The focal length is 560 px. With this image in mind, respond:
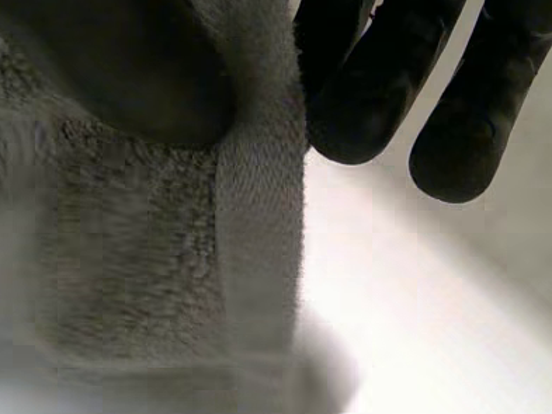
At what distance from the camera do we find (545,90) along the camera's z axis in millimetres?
572

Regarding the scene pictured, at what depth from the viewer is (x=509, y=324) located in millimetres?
602

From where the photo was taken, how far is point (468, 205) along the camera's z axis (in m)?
0.63

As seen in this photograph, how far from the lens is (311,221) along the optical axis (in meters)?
0.52

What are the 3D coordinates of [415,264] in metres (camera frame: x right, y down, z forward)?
(0.147, 0.061, 0.585)

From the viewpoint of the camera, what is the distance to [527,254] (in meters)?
0.61

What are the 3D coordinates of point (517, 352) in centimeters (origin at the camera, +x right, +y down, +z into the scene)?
(24.3, 14.7, 55.4)

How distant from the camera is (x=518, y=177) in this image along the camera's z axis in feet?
1.96

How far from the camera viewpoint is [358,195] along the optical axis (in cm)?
65.1

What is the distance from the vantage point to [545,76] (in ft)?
1.86

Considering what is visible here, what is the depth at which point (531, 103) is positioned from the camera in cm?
57.7
